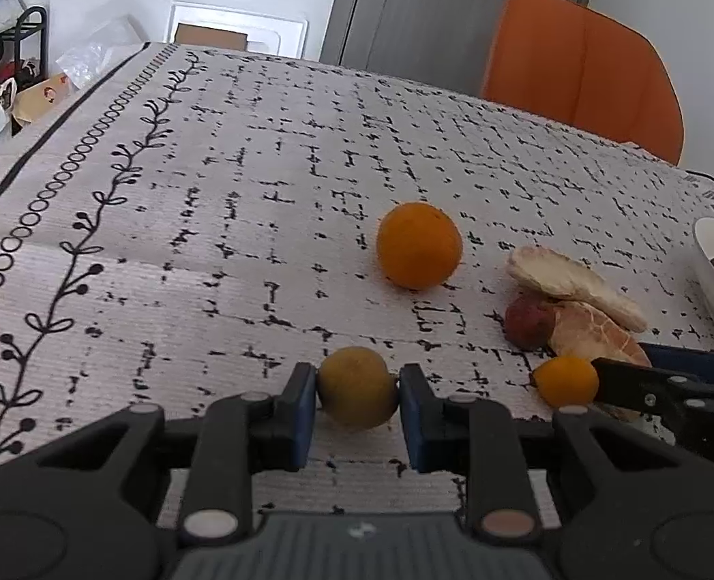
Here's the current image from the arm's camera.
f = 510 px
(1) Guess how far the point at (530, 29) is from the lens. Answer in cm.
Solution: 69.4 centimeters
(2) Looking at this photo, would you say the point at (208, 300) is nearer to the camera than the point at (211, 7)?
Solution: yes
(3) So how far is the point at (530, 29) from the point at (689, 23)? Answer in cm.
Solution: 81.7 centimeters
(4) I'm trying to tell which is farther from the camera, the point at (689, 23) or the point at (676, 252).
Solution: the point at (689, 23)
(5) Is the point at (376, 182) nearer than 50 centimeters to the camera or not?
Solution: yes
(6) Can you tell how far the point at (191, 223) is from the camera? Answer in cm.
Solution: 23.0 centimeters
